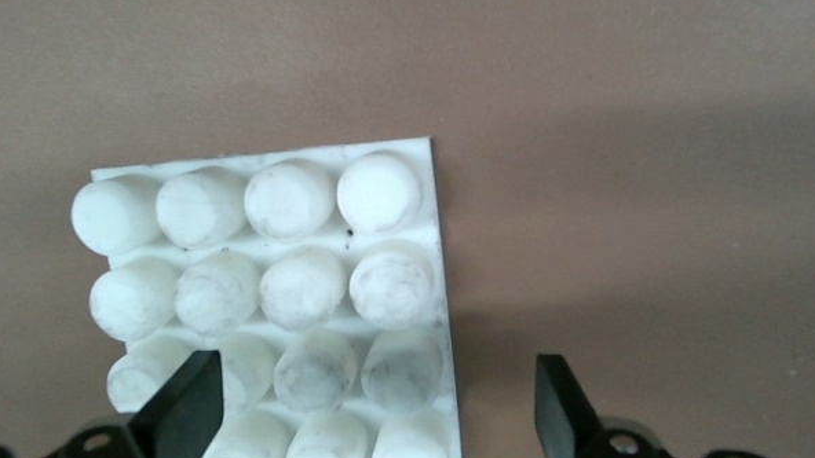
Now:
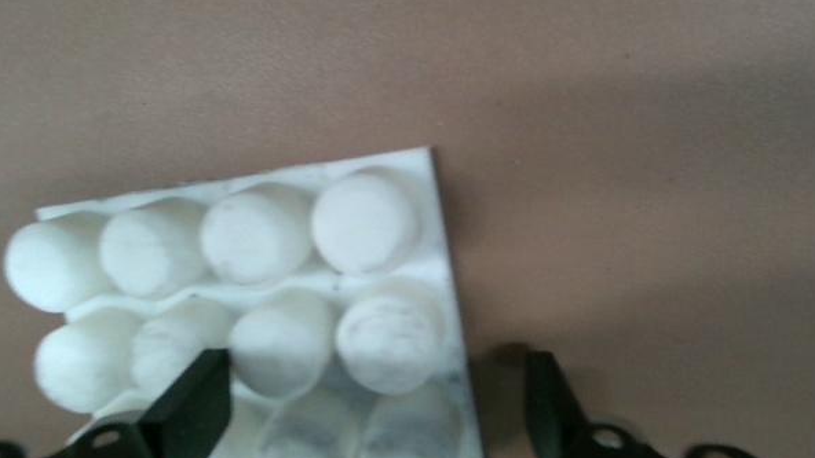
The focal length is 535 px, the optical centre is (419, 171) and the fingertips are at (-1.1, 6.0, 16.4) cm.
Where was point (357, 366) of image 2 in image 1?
[366, 305]
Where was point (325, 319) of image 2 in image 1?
[339, 271]
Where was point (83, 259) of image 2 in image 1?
[140, 212]
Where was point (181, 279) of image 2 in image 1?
[224, 232]
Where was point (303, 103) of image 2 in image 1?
[330, 96]
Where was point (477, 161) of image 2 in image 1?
[468, 152]
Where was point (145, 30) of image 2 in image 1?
[198, 25]
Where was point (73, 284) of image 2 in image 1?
[130, 233]
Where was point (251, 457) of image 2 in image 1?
[271, 379]
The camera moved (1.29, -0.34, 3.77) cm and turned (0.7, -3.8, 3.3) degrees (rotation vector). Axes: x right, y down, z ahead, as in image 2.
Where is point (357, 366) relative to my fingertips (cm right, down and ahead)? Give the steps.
Same point in image 1: (366, 305)
Lens distortion: small
Corrected for the turn = (366, 305) rotated by (-0.7, 3.8, -3.3) degrees = (409, 313)
Disparity in y = 313 - 366 = -53 px
Pixels from centre = 313 - 171 = 142 px
Depth = (focal length * move down - pixels from centre * move ahead) / disparity = (535 * (-0.34) - 142 * 3.77) / (-53) = (-181.9 - 535.34) / (-53) = -717.24 / (-53) = 13.5 cm
Right of the camera = (x - centre x) * depth / focal length = (357 - 419) * 13.5 / 535 = -1.6 cm
Down from the camera = (y - centre y) * depth / focal length = (366 - 171) * 13.5 / 535 = 4.9 cm
From the fingertips = (right, down, depth) - fingertips = (-1.6, 4.9, 13.5) - (-1.1, 6.0, 16.4) = (-0.5, -1.1, -2.9) cm
Would closing now pinch that exact spot? maybe
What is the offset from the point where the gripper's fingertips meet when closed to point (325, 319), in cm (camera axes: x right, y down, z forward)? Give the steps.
Same point in image 1: (339, 271)
Lens distortion: small
Corrected for the turn = (339, 271) rotated by (-0.7, 3.8, -3.3) degrees = (381, 280)
Disparity in x = 381 - 325 = 56 px
Pixels from centre = 381 - 419 = -38 px
Depth = (focal length * move right - pixels from centre * move ahead) / disparity = (535 * 1.29 - (-38) * 3.77) / 56 = (690.15 - (-143.26)) / 56 = 833.41 / 56 = 14.9 cm
Right of the camera = (x - centre x) * depth / focal length = (325 - 419) * 14.9 / 535 = -2.6 cm
Down from the camera = (y - centre y) * depth / focal length = (319 - 171) * 14.9 / 535 = 4.1 cm
From the fingertips = (right, down, depth) - fingertips = (-2.6, 4.1, 14.9) - (-1.1, 6.0, 16.4) = (-1.5, -1.9, -1.5) cm
Would closing now pinch that exact spot? no
